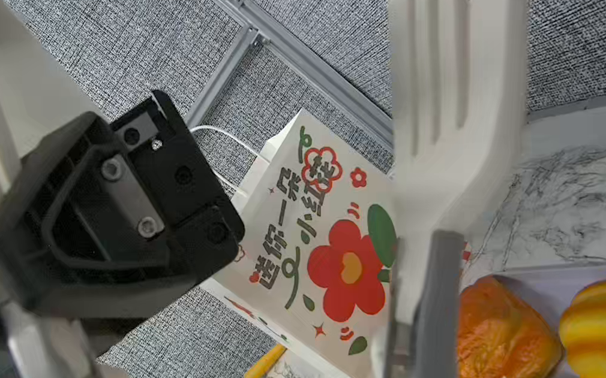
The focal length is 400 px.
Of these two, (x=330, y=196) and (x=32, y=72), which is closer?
(x=32, y=72)

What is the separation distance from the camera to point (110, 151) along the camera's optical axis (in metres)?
0.121

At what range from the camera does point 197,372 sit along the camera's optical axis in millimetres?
827

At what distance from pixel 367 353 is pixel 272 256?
15.0 cm

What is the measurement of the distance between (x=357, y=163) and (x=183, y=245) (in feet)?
1.221

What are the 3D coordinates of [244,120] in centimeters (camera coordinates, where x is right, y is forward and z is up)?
(-13.1, 86.7, 13.6)

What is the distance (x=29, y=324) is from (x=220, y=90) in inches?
31.96

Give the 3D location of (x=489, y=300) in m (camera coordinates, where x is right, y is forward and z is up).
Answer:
(0.169, 0.416, -0.101)

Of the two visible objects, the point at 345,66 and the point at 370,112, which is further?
the point at 370,112

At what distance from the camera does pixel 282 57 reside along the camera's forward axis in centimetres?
88.7

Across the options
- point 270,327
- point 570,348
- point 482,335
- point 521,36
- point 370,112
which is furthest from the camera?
point 370,112

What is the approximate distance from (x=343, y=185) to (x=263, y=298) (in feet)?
0.500

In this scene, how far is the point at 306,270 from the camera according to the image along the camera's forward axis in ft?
1.451

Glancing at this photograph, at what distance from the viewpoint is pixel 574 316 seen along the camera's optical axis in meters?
0.333

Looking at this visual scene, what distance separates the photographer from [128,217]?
123 mm

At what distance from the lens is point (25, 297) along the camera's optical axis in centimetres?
6.1

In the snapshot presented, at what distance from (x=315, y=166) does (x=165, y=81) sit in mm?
492

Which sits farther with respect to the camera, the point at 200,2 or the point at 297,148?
the point at 200,2

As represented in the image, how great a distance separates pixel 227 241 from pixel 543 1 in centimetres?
52.0

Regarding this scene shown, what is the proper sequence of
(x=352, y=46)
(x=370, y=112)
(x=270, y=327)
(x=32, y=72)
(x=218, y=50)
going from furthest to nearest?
1. (x=370, y=112)
2. (x=218, y=50)
3. (x=352, y=46)
4. (x=270, y=327)
5. (x=32, y=72)

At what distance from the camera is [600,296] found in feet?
1.092

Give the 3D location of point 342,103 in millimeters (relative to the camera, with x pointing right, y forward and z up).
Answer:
(74, 922, 168)

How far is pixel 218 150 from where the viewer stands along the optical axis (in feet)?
2.777
